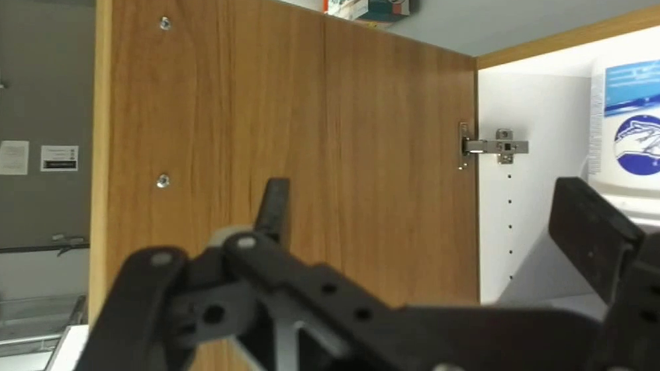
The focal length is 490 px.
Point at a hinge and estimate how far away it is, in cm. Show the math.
Location: (502, 147)
Endpoints: (460, 145), (528, 145)
Apparent span = 528 - 460 = 68 px
Physical span ≈ 7.6 cm
Depth = focal length × physical span / apparent span = 490 × 7.6 / 68 = 54.8 cm
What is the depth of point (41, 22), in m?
4.138
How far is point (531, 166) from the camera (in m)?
0.516
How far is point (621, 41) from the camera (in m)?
0.410
